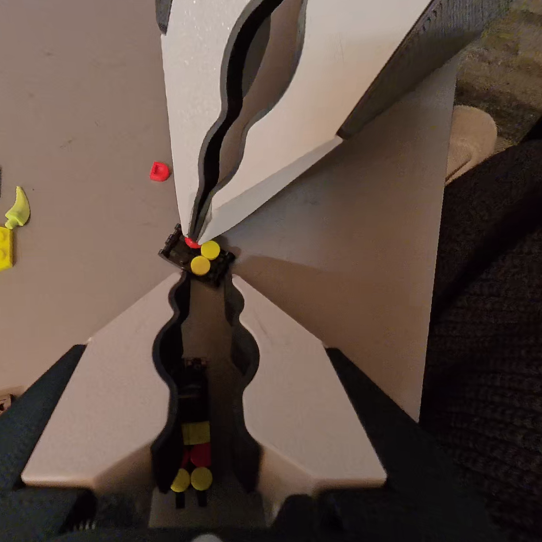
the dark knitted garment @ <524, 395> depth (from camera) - 12.5cm
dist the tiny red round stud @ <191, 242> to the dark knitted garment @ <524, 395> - 12.7cm
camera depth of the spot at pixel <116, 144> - 16.5cm
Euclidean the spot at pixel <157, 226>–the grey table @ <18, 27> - 12.5cm
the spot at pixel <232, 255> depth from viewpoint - 15.5cm
